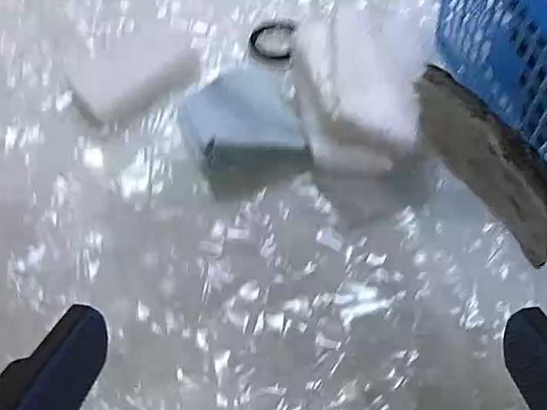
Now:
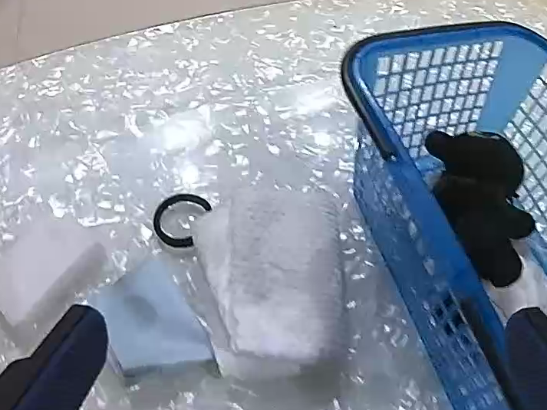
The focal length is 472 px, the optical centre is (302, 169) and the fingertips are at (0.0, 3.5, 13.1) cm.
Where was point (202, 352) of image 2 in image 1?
[297, 141]
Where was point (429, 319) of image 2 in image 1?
[525, 98]
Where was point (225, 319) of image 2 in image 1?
[325, 103]
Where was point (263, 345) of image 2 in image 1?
[365, 119]
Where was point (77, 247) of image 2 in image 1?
[171, 50]
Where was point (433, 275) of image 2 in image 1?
[536, 39]
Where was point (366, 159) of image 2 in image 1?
out of view
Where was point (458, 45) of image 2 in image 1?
out of view
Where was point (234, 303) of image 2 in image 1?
[335, 88]
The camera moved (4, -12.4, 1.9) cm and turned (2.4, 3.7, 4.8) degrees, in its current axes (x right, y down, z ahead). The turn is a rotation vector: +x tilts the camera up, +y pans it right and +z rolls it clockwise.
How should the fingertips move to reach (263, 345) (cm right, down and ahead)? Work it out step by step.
Same point in image 1: (365, 119)
Lens distortion: small
Without the rotation = (365, 119) rotated by (-2.4, -3.7, -4.8) degrees = (331, 135)
Disparity in y = 135 − 345 = -210 px
Pixels from centre = 135 − 169 = -34 px
Depth = (focal length × move down − pixels from centre × move ahead) ÷ disparity = (472 × (-12.4) − (-34) × 1.9) ÷ (-210) = (-5852.8 − (-64.6)) ÷ (-210) = -5788.2 ÷ (-210) = 27.6 cm
Right of the camera ≈ -2.4 cm
Down from the camera ≈ 10.8 cm
Offset = (right, down, depth) − fingertips = (-2.4, 10.8, 27.6) − (0.0, 3.5, 13.1) = (-2.4, 7.3, 14.5) cm
Between the fingers? no
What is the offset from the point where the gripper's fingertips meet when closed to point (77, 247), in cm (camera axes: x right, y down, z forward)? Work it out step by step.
Same point in image 1: (171, 50)
Lens distortion: too large to triangulate
Depth ≈ 31.8 cm
Right of the camera ≈ -16.7 cm
Down from the camera ≈ 5.7 cm
Offset = (right, down, depth) − fingertips = (-16.7, 5.7, 31.8) − (0.0, 3.5, 13.1) = (-16.7, 2.2, 18.7) cm
Between the fingers? no
